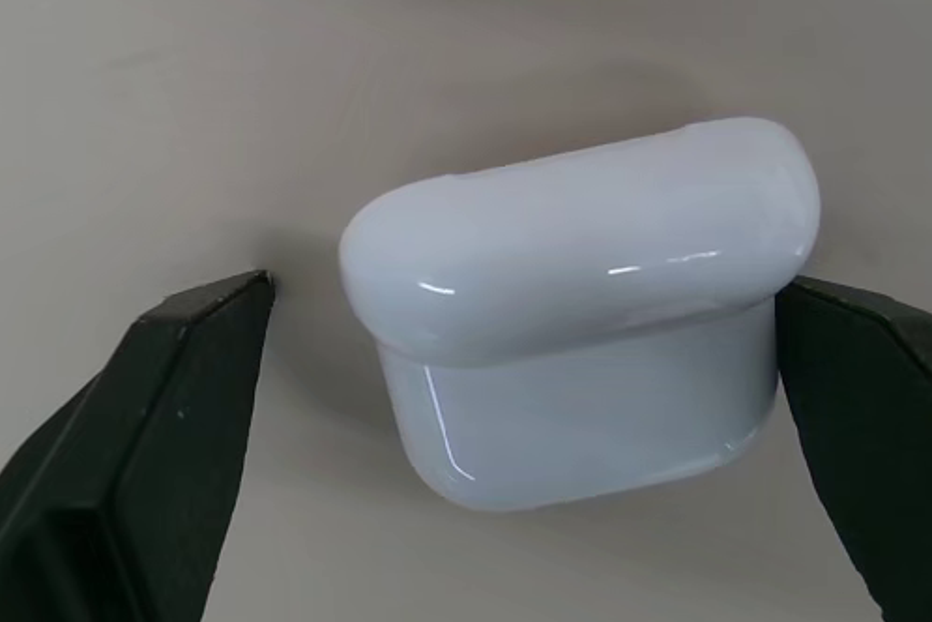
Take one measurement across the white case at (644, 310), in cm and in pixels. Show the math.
Physical span: about 4.7 cm
Opposite edges: (382, 364), (790, 280)
Span in pixels = sqrt((790 - 382)^2 + (364 - 280)^2) = 417 px
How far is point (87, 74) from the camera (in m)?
0.094
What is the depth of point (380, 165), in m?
0.097
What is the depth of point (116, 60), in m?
0.093
